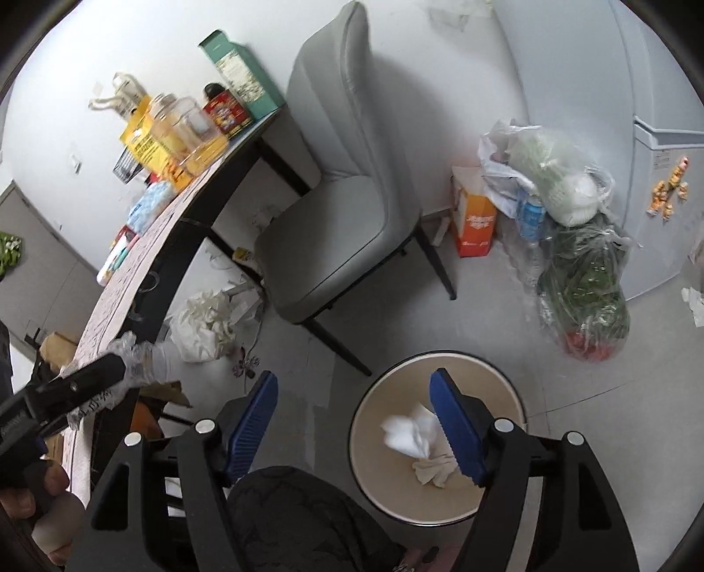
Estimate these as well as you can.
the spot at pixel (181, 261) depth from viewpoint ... 28 cm
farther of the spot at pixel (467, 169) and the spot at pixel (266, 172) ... the spot at pixel (266, 172)
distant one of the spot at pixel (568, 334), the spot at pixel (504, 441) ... the spot at pixel (568, 334)
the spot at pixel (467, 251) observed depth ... 90 cm
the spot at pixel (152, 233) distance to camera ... 34 cm
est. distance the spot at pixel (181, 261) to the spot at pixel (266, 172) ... 80 cm
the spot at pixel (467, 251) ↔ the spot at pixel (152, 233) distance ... 92 cm
